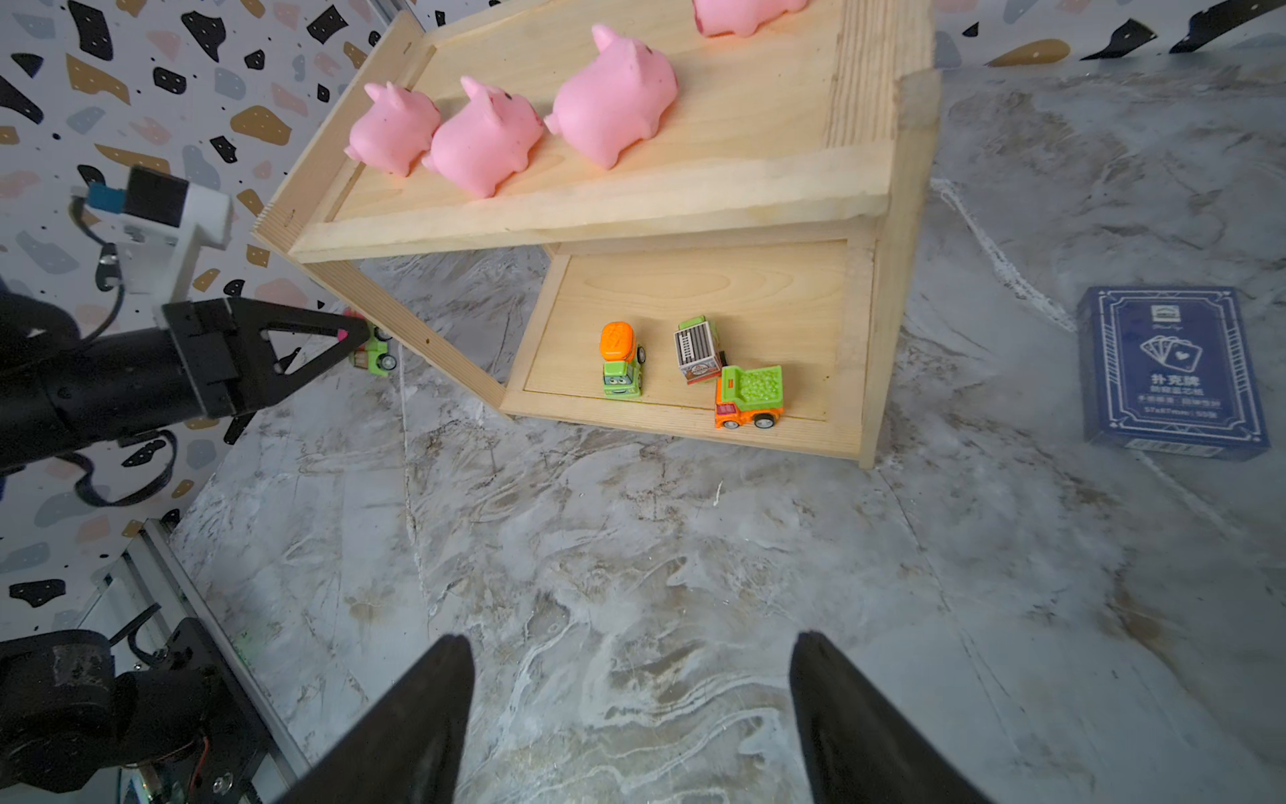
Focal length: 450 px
Any idea how wide the dump truck at (747, 394) is? Give it in inches. Just the number. 1.6
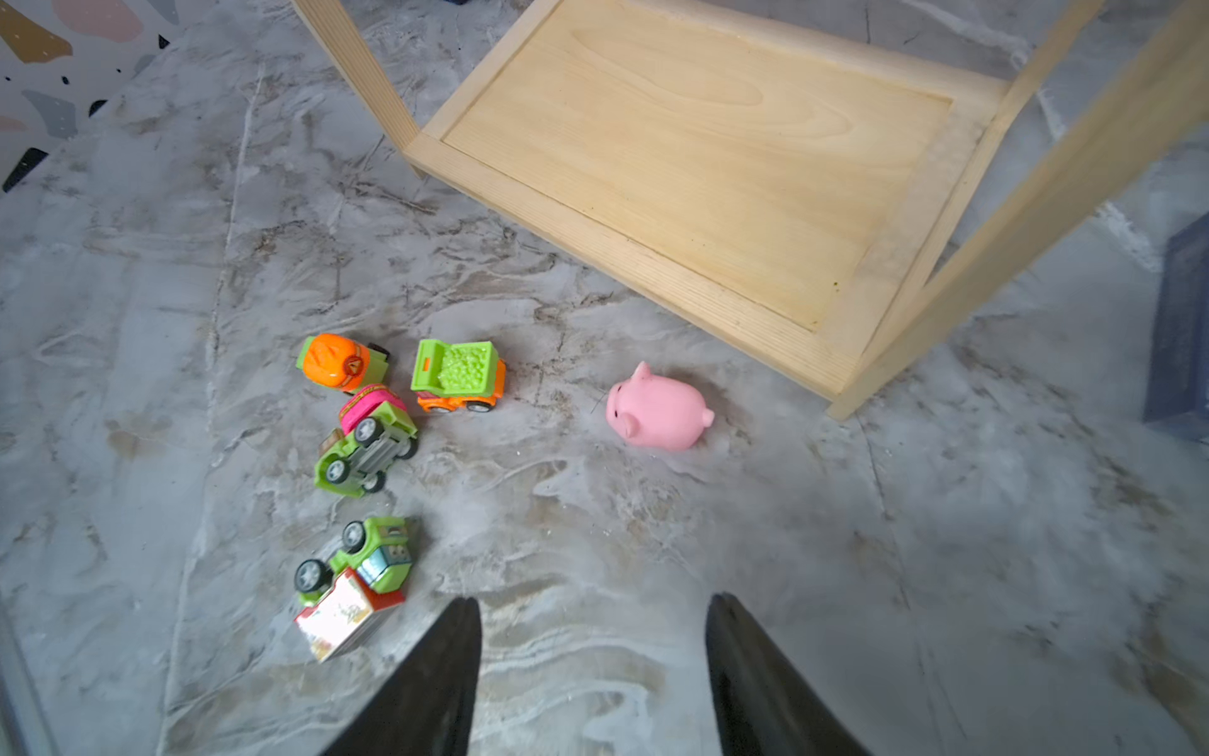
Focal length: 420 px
Any idea how wide the pink pig at (657, 413) is? Give it in inches. Just the number. 1.6
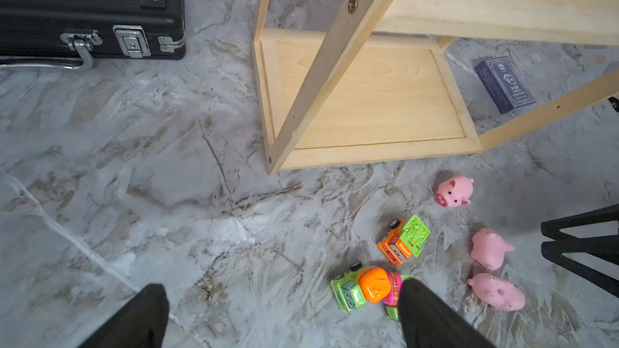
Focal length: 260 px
Any idea how wide the pig at (493, 289) is? Give it in inches. Just the number. 1.3
